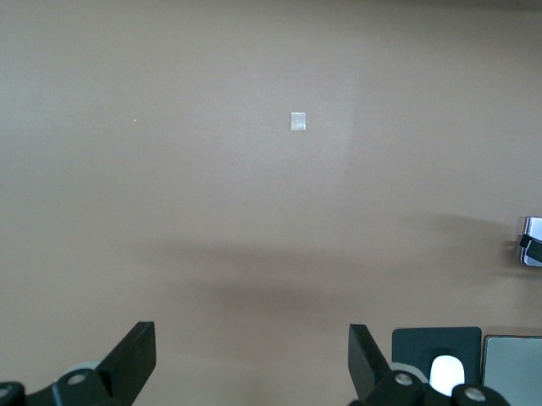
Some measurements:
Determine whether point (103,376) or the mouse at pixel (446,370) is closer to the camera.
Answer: Point (103,376).
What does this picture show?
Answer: A mostly empty beige surface with a small pale patch on it, two black gripper fingers at the bottom, and a white mouse on a black pad, a grey flat item and a pale object with a black part toward the right.
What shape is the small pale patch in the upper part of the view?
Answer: Square
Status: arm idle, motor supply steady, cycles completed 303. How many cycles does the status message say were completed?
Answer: 303 cycles
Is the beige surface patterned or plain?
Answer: Plain, with soft shadows
